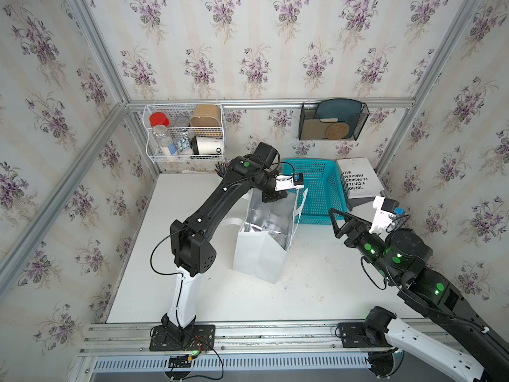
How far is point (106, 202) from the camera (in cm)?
87.7
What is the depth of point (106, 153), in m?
0.88
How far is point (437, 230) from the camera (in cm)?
89.2
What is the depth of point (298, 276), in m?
0.88
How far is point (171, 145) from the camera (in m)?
0.93
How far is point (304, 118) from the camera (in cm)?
92.3
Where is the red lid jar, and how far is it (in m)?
(156, 118), 0.940 m
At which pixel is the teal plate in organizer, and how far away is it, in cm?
(341, 110), 94.5 cm
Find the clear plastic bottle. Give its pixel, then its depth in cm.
(163, 141), 93.3 cm
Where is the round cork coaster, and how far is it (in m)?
(334, 131), 0.993 m
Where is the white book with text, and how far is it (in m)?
(361, 179), 1.087 m
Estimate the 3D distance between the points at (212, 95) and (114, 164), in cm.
48.5
